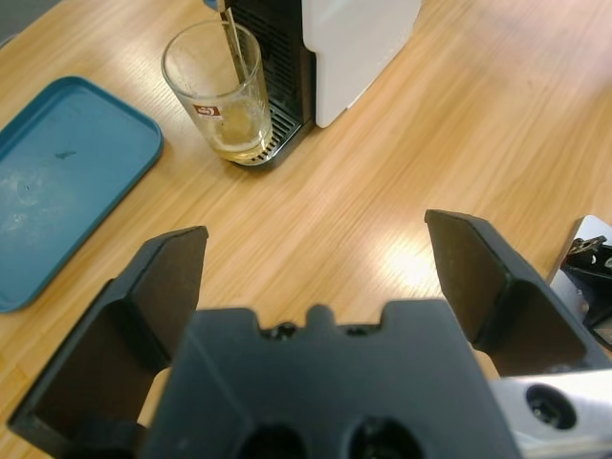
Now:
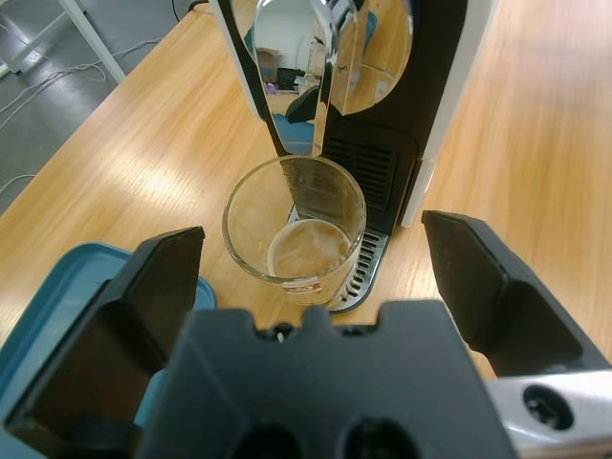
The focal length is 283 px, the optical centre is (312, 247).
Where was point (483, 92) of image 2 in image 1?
[428, 44]
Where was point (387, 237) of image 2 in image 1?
[300, 126]
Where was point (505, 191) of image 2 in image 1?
[405, 124]
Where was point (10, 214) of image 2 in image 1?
[18, 44]
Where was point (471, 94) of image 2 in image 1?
[419, 43]
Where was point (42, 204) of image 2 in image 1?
[45, 41]
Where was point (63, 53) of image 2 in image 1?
out of view
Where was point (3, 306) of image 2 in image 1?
out of view
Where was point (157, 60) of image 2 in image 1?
out of view
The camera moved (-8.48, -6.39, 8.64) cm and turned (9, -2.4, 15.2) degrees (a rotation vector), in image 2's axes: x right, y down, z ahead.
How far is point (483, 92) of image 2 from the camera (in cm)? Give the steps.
In image 1: (428, 44)
Lens distortion: small
Without the rotation = (428, 44) rotated by (-9, 2.4, -15.2) degrees = (382, 81)
Shift in x = 382 − 483 = -101 px
Pixels from centre = 382 − 312 = 70 px
Depth = (focal length × move right − pixels from centre × move ahead) ÷ shift = (283 × (-8.48) − 70 × 8.64) ÷ (-101) = (-2399.84 − 604.8) ÷ (-101) = -3004.64 ÷ (-101) = 29.7 cm
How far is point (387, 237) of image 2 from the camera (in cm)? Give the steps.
In image 1: (300, 126)
Lens distortion: small
Without the rotation = (300, 126) rotated by (-9, 2.4, -15.2) degrees = (288, 181)
Shift in x = 288 − 387 = -99 px
Pixels from centre = 288 − 312 = -24 px
Depth = (focal length × move right − pixels from centre × move ahead) ÷ shift = (283 × (-8.48) − (-24) × 8.64) ÷ (-99) = (-2399.84 − (-207.36)) ÷ (-99) = -2192.48 ÷ (-99) = 22.1 cm
